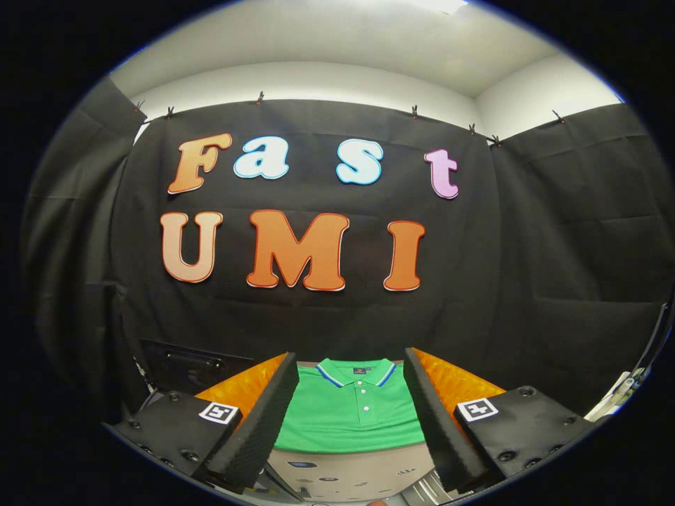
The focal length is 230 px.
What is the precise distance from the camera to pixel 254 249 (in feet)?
2.744

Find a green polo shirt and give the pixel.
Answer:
[350, 414]

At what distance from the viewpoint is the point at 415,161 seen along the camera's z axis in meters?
0.912

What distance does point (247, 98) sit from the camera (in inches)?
34.16

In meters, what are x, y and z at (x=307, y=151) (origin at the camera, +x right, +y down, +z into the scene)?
(-0.133, -0.495, 0.869)

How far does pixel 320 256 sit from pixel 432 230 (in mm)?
483

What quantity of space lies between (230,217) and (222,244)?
4.97 inches

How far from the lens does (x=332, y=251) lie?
857mm

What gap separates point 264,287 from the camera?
83.7 centimetres

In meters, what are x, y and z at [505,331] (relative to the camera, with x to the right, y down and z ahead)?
(0.840, 0.455, 0.835)

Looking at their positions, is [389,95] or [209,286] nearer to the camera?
[209,286]

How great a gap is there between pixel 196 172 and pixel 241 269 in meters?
0.567

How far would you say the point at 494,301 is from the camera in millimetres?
911

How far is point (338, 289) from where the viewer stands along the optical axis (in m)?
0.857

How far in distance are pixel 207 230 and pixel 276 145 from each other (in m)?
0.506

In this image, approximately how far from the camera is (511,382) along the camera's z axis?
0.703 m
